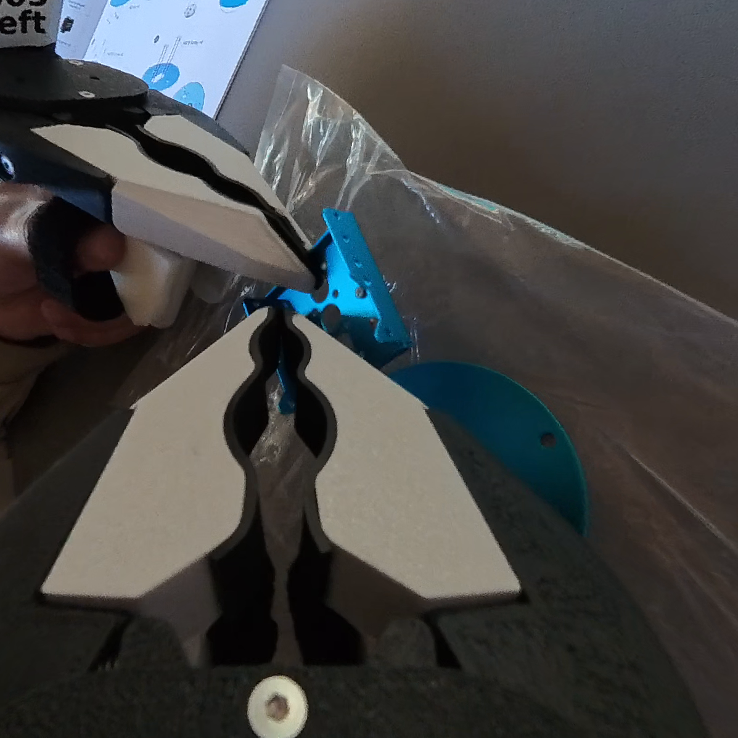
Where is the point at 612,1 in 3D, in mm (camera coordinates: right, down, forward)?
(70, -111, 164)

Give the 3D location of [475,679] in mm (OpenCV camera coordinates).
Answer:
(10, 32, 55)

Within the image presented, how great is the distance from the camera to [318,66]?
0.224m

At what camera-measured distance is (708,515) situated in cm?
12.6

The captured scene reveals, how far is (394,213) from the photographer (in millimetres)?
181

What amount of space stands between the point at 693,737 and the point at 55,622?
71 mm

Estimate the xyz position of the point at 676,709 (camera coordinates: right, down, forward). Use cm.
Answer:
(3.2, 3.6, 6.0)

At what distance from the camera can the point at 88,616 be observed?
57mm

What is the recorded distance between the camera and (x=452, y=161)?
0.179m

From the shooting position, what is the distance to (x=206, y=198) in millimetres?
140

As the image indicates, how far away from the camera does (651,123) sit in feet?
0.496

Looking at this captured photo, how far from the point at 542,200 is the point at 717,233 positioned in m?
0.044

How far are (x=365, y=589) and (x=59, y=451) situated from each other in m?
0.265

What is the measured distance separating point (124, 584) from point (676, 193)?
0.156 metres

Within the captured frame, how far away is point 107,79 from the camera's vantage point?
18.5 centimetres

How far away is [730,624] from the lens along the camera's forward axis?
4.72 inches
